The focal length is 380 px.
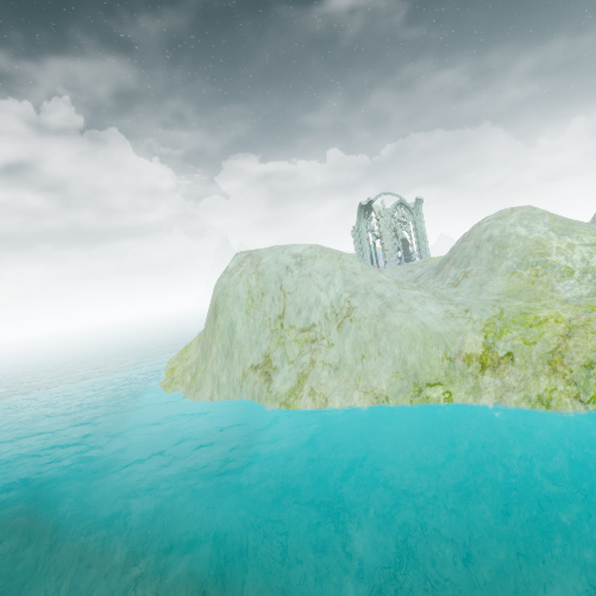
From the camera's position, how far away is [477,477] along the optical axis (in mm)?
13144

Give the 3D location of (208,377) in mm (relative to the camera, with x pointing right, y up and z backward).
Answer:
(-5378, -4790, -22767)

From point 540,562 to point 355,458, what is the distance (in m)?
6.11

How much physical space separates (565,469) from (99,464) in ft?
74.1

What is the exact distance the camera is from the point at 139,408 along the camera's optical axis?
26.7 m

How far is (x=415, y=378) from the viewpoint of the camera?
16967mm

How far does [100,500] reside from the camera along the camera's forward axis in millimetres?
18973

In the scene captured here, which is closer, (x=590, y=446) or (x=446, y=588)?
(x=446, y=588)

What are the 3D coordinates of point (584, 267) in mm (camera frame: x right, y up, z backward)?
(13120, 1405, -17776)

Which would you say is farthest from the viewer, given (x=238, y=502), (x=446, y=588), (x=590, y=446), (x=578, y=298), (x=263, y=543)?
(x=578, y=298)

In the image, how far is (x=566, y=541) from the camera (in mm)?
11028

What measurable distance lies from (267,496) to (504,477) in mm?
8586

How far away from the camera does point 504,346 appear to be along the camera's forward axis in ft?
52.2

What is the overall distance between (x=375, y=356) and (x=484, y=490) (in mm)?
6941

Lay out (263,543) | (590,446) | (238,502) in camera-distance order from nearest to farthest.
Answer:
(590,446) < (263,543) < (238,502)

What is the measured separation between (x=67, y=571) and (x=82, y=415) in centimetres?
1857

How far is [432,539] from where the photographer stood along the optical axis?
12269 millimetres

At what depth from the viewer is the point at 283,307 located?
22.1 meters

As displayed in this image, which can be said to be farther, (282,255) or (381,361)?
(282,255)

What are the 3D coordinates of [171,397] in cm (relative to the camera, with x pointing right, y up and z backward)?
(-858, -679, -2572)

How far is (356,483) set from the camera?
46.0ft

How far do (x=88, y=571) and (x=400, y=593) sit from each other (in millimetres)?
13668
